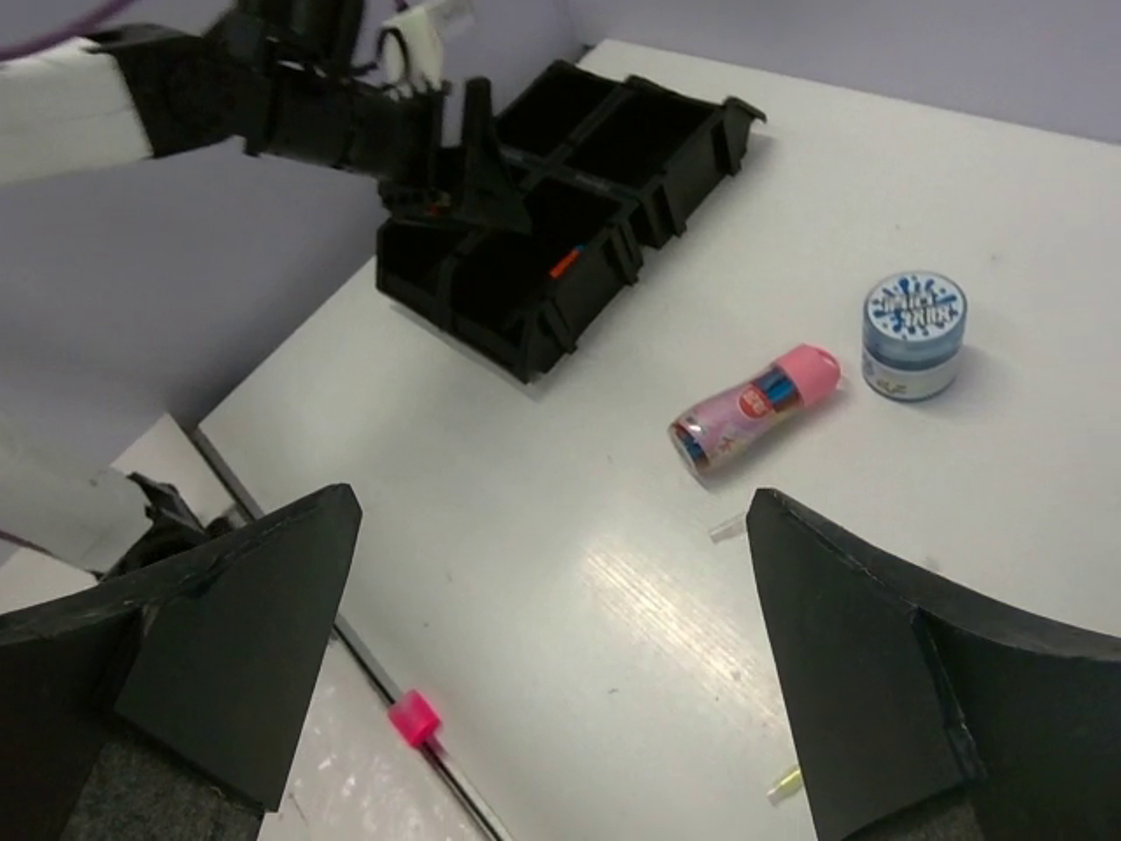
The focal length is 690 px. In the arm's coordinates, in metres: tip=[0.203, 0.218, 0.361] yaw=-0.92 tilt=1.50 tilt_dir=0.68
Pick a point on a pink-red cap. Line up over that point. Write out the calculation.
Pink-red cap: pixel (815, 372)
Where the gripper would land: (761, 762)
Offset right in the picture ≈ 0.080 m
Offset up in the picture ≈ 0.244 m
Picture right, in the arm's axes = (cos(yaw), sin(yaw)) = (cos(-0.92), sin(-0.92)) = (0.606, -0.796)
Picture up, in the arm's axes = (-sin(yaw), cos(yaw)) = (0.796, 0.606)
Move = offset right × picture right + offset up × picture up = 0.080 × (0.606, -0.796) + 0.244 × (0.796, 0.606) = (0.243, 0.084) m
Goal = tip + move = (0.203, 0.218) + (0.243, 0.084) = (0.446, 0.302) m
Length of the move = √(0.243² + 0.084²) = 0.257 m
Lined up to begin with (within 0.02 m)? 0.257 ≥ 0.02, so no
